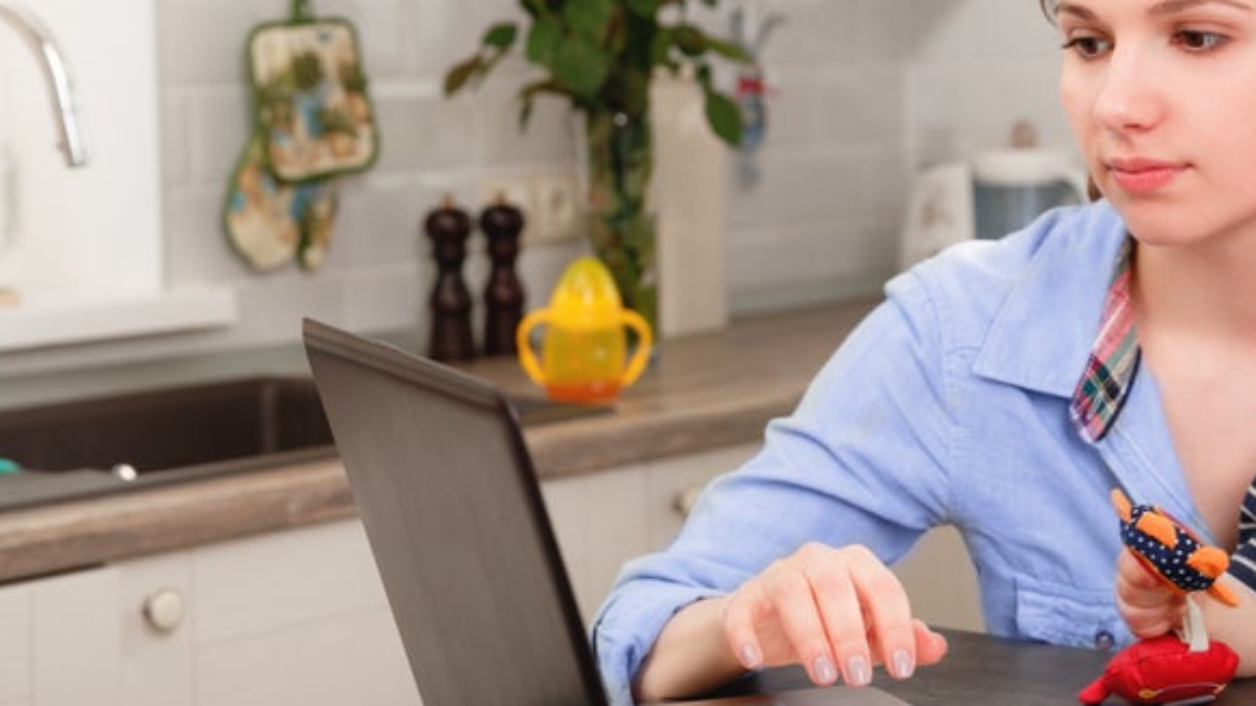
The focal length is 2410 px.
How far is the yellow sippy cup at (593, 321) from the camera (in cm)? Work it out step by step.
Endpoints: (616, 284), (526, 375)
True size ≈ 14.2 cm
Size in pixels = √((616 - 526)² + (375 - 284)²) = 128 px
Distance = focal length × true size / size in pixels = 2410 × 14.2 / 128 = 267.4 cm
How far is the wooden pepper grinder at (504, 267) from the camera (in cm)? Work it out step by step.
Endpoints: (502, 196), (504, 356)
True size ≈ 20.6 cm
Size in pixels = √((504 - 502)² + (356 - 196)²) = 160 px
Distance = focal length × true size / size in pixels = 2410 × 20.6 / 160 = 310.3 cm
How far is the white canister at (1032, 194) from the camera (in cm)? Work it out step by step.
Endpoints: (971, 193), (1086, 193)
True size ≈ 16.5 cm
Size in pixels = 1086 - 971 = 115 px
Distance = focal length × true size / size in pixels = 2410 × 16.5 / 115 = 345.8 cm
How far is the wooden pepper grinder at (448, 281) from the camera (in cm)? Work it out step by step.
Endpoints: (447, 198), (451, 364)
True size ≈ 21.2 cm
Size in pixels = √((451 - 447)² + (364 - 198)²) = 166 px
Distance = focal length × true size / size in pixels = 2410 × 21.2 / 166 = 307.8 cm
